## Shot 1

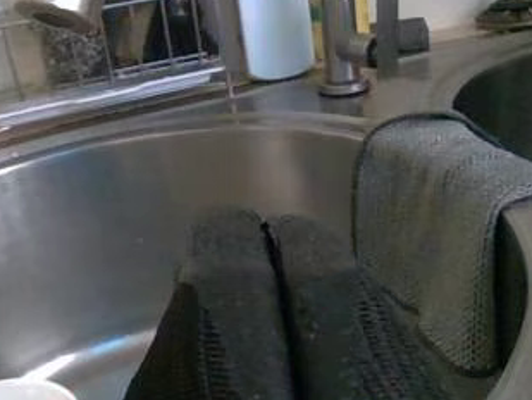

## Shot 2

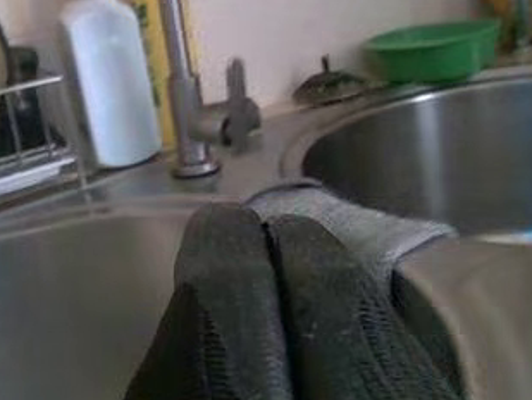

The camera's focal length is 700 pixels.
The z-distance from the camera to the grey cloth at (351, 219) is 38 cm.
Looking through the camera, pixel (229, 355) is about 6 cm away.
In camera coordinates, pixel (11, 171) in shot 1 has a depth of 45 cm.
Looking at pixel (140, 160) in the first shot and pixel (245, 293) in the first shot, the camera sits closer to pixel (245, 293) in the first shot.
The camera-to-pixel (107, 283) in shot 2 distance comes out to 45 cm.
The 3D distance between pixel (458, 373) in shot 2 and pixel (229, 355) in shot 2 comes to 21 cm.
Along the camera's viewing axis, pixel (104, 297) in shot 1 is 48 cm out.
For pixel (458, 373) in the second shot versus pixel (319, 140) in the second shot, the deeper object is pixel (319, 140) in the second shot.
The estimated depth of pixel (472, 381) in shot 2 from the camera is 24 cm.
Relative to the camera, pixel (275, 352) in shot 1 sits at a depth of 7 cm.
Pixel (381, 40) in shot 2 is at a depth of 73 cm.
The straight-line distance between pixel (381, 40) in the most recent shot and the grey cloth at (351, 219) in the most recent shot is 40 cm.
